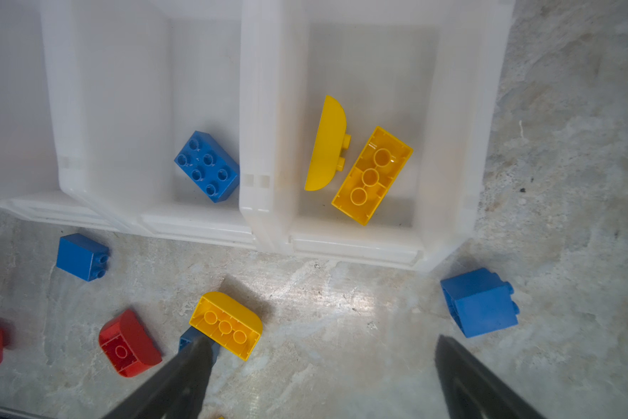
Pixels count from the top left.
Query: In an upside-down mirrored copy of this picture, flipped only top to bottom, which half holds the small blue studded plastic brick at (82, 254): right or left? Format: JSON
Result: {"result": "left"}
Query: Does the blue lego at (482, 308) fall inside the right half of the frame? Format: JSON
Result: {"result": "yes"}
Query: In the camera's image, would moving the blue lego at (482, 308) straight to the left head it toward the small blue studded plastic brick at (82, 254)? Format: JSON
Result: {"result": "yes"}
